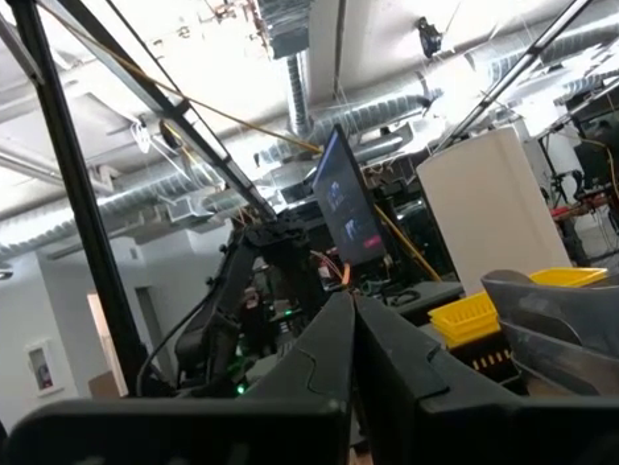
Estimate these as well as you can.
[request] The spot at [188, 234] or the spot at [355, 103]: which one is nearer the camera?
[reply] the spot at [355, 103]
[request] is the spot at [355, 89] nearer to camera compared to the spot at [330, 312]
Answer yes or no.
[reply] no
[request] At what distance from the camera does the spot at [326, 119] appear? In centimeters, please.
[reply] roughly 415 centimeters
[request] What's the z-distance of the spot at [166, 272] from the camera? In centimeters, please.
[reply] roughly 487 centimeters
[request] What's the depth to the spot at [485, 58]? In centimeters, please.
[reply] roughly 388 centimeters
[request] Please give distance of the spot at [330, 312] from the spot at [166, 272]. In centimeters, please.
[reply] roughly 506 centimeters
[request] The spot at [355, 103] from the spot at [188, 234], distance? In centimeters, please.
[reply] roughly 240 centimeters
